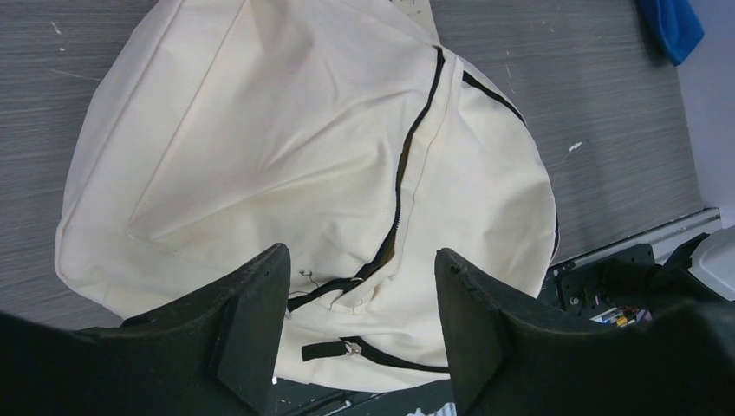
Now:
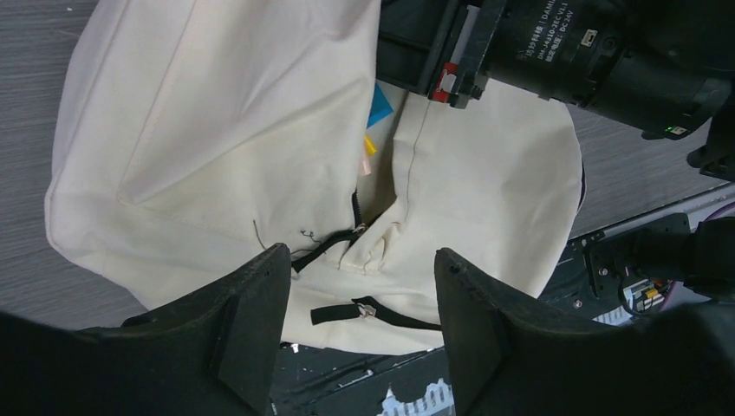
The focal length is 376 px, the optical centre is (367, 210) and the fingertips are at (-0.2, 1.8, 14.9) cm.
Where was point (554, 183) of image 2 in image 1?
[530, 233]
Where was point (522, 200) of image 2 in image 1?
[501, 248]
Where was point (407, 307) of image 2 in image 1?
[391, 346]
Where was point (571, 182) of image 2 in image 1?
[545, 233]
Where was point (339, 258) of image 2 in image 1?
[331, 301]
